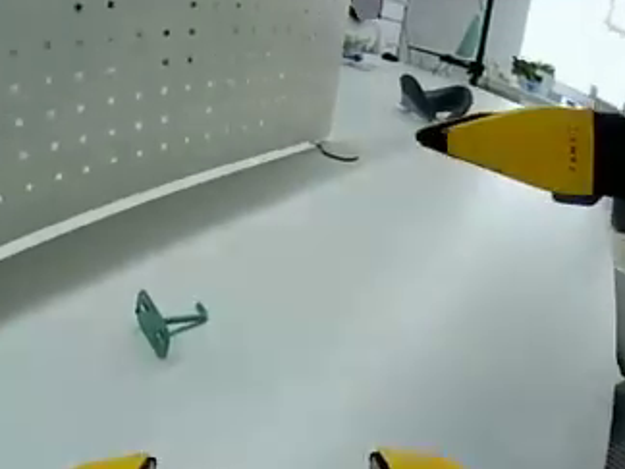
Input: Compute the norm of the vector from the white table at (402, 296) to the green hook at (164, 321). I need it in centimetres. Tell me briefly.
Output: Just about 17.4 centimeters.
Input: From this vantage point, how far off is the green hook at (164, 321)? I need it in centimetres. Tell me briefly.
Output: Close to 20.5 centimeters.
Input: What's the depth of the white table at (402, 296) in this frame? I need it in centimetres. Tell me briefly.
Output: That's 29.8 centimeters.
